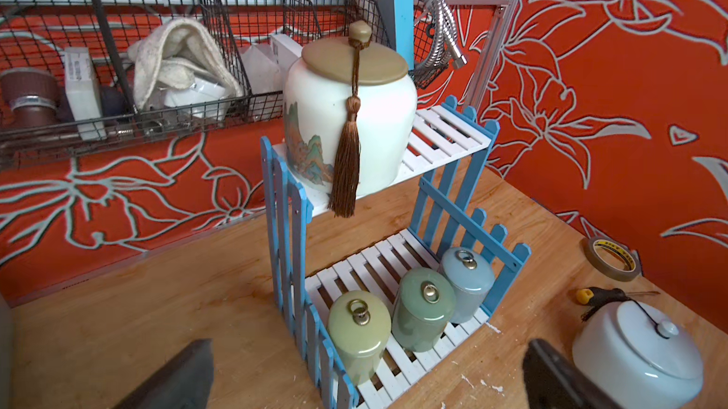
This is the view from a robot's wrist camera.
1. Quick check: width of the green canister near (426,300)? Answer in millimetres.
74
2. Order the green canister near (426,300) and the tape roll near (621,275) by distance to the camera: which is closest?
green canister
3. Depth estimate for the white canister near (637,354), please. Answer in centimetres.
40.7
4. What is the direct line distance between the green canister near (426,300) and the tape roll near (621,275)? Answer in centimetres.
49.1
